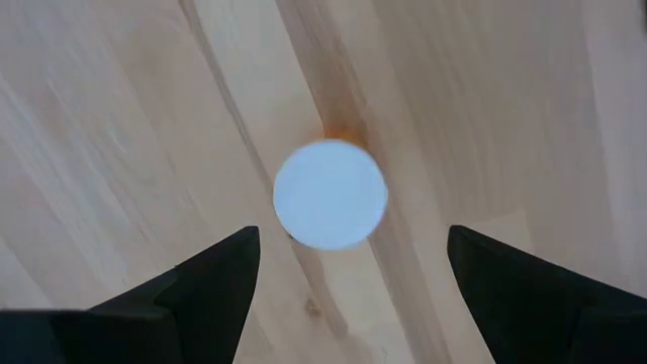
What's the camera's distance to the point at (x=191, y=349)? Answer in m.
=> 0.065
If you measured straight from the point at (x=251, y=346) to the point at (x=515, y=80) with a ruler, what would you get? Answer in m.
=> 0.244
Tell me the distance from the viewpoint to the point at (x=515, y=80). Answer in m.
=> 0.172
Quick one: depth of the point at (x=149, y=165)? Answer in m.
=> 0.200
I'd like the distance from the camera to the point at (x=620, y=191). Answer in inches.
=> 7.4
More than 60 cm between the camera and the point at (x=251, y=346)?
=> Nope
